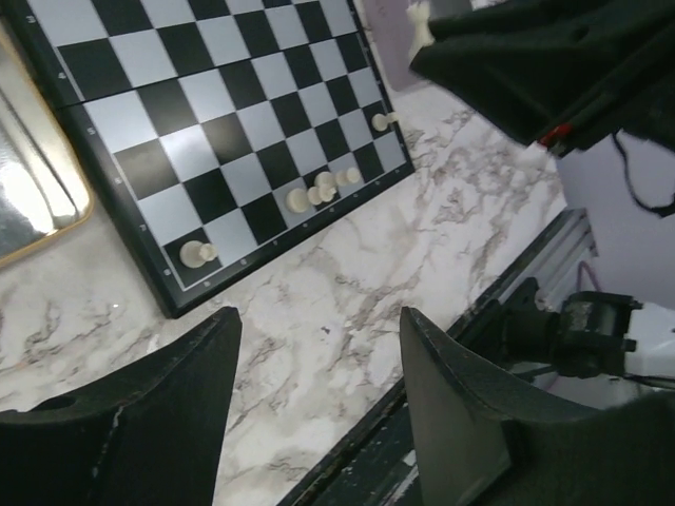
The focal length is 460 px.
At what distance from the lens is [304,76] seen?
377 millimetres

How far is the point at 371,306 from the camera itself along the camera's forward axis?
433 mm

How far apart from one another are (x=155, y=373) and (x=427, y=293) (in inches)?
16.62

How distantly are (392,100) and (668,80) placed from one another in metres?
0.299

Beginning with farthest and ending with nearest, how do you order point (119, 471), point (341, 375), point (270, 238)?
point (341, 375)
point (270, 238)
point (119, 471)

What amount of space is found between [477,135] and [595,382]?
41.2 cm

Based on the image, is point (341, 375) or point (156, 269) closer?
point (156, 269)

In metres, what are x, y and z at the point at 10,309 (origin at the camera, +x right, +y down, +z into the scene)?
(-0.182, 0.031, 0.252)

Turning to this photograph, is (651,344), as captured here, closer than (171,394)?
No

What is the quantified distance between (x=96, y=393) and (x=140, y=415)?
12mm

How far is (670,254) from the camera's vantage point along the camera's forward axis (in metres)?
0.698

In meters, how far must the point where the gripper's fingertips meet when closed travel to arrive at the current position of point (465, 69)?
0.163

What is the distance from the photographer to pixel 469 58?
0.231 meters

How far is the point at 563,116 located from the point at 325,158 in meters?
0.199

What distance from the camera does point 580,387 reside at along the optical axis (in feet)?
2.183

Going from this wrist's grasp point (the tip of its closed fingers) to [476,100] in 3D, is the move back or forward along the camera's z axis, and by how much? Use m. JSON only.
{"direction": "forward", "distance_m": 0.100}

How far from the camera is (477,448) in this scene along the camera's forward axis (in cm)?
6.7

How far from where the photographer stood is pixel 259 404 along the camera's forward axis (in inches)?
13.77

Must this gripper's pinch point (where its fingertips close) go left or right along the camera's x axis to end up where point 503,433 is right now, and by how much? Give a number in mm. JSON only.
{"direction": "right", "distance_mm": 27}

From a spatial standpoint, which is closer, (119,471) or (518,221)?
(119,471)

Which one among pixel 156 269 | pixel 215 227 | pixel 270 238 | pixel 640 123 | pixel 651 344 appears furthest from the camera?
pixel 651 344

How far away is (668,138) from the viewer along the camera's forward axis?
0.234 metres

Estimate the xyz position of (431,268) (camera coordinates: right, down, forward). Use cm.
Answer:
(10.2, 1.7, 49.6)

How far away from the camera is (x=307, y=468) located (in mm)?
374

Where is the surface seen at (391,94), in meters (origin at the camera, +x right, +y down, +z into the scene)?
(0.056, -0.164, 0.472)

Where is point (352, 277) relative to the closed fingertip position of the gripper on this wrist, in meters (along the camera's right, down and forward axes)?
(0.020, 0.002, 0.272)

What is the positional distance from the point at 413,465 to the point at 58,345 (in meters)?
0.346
